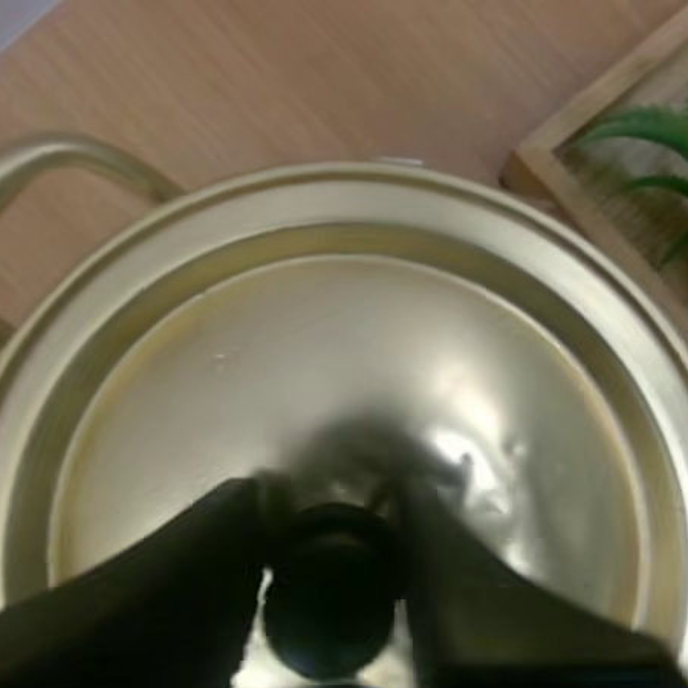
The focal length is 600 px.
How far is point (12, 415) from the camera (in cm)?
12.8
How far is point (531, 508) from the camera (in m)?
0.127
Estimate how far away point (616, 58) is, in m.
0.203
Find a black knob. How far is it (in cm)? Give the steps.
Position in the image: (331, 598)
Edges: (273, 573), (393, 609)
Apparent span = sqrt((393 - 273)^2 + (609 - 573)^2) = 125 px
Actual span ≈ 2.3 cm
Depth = focal length * actual span / apparent span = 600 * 2.3 / 125 = 11.0 cm
